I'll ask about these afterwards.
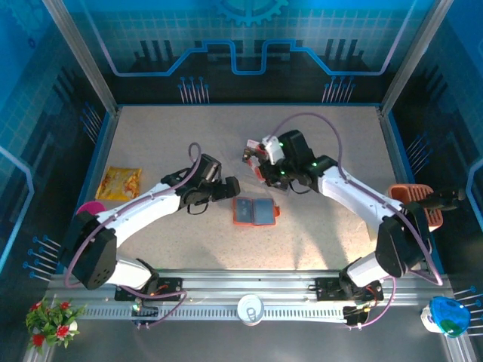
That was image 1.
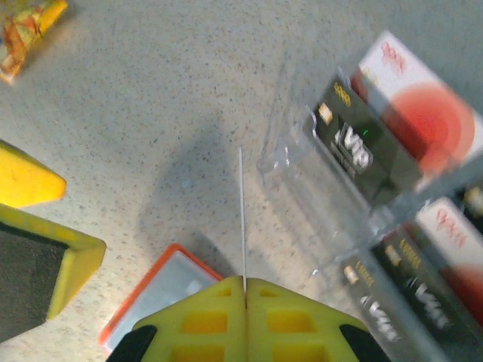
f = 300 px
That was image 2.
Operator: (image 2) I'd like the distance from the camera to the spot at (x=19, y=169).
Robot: 19.9 cm.
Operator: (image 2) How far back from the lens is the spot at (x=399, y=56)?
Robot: 17.5 cm.
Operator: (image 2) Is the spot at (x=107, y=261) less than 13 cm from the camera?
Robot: Nope.
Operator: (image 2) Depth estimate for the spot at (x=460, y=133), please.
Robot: 15.6 cm.
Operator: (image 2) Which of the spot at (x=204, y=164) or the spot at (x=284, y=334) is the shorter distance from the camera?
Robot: The spot at (x=284, y=334).
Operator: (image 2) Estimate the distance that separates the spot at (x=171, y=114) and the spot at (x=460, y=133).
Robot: 26.3 cm.
